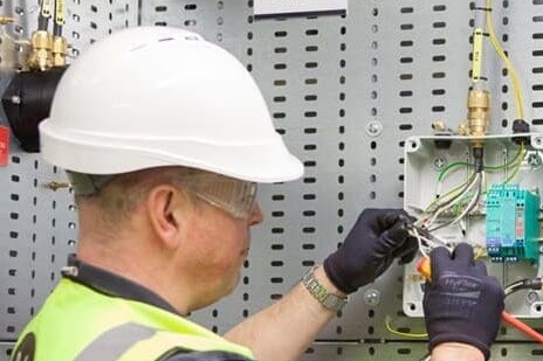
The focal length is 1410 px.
To grasp the black work glove located at (461, 300), the gripper must open about 0.09 m.
From the lens, the white junction box located at (489, 217) is about 1.78 m away.
